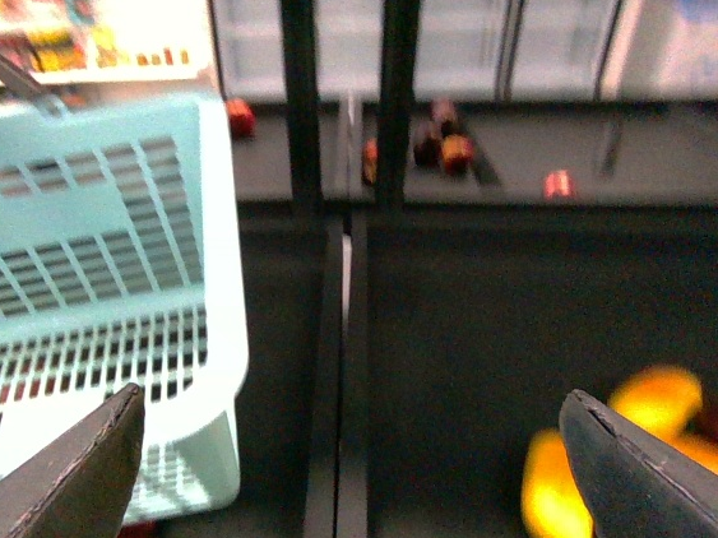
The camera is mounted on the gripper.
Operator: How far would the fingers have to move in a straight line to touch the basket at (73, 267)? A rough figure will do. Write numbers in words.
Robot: forty-three centimetres
